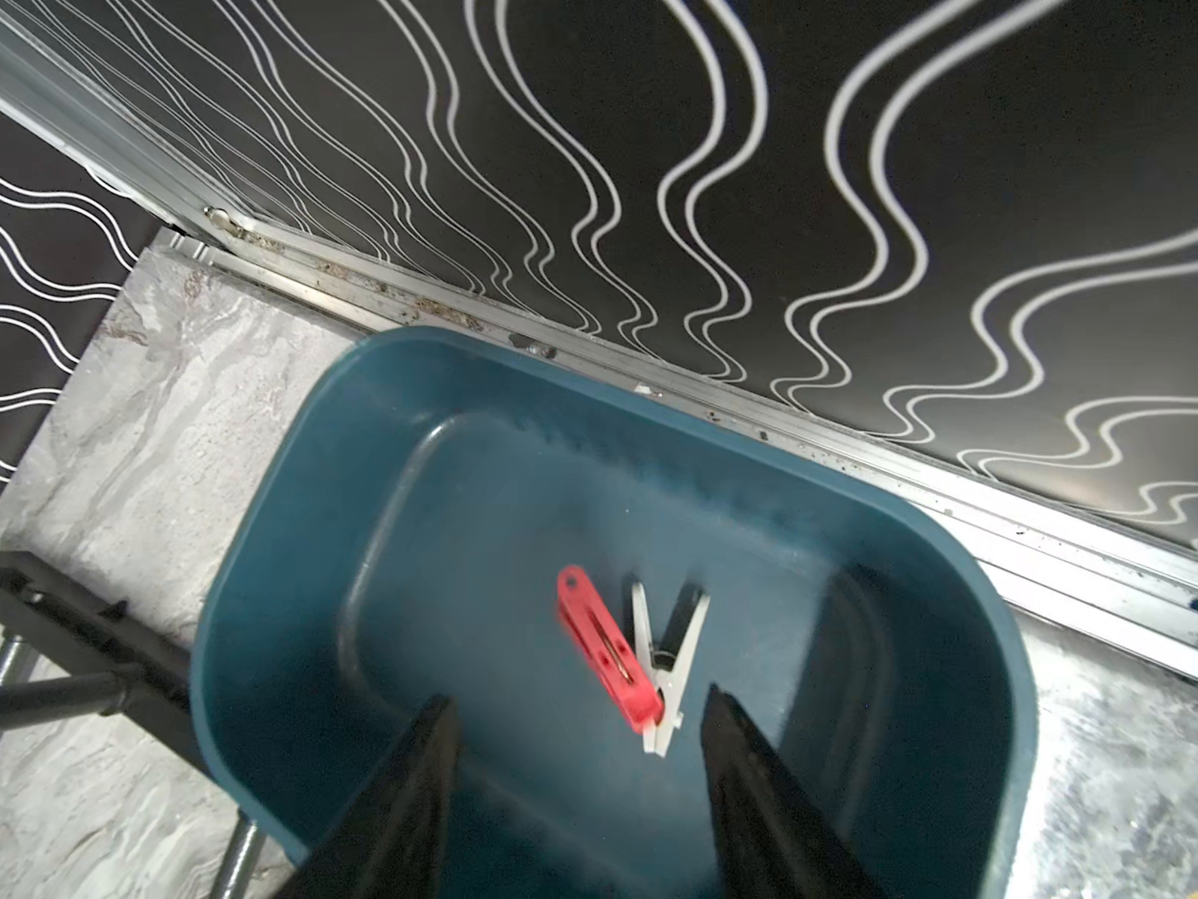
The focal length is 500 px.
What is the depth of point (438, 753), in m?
0.078
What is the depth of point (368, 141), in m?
0.187
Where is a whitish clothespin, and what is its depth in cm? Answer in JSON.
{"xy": [683, 661], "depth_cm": 19.6}
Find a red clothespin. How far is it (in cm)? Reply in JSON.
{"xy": [607, 650], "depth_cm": 19.5}
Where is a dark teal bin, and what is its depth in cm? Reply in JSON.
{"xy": [323, 435], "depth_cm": 20.7}
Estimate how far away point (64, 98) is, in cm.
30.1
